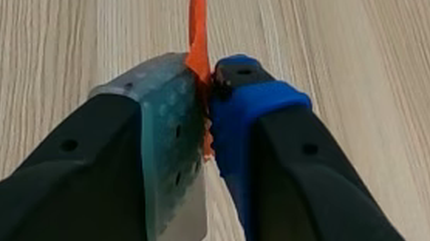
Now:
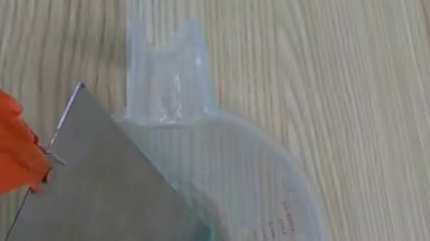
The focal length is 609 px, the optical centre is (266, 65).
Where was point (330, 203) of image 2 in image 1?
out of view
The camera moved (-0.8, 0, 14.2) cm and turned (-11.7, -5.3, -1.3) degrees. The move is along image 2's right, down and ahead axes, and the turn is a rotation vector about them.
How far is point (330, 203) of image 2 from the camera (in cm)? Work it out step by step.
Match in image 1: out of view, so can't triangulate
Depth by eye ≈ 28.8 cm
